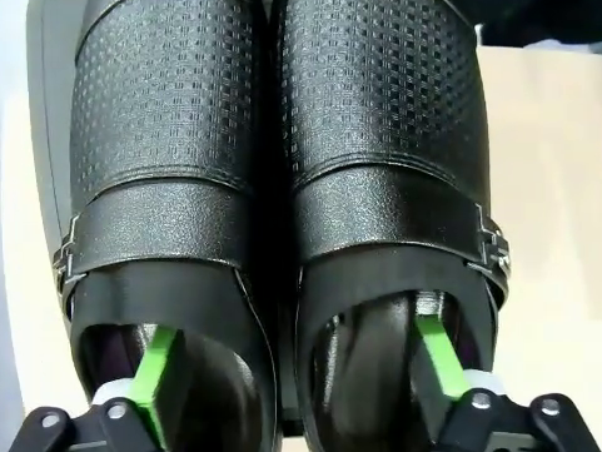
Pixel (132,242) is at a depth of 0.115 m.
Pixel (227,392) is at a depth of 0.134 m.
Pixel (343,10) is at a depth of 0.131 m.
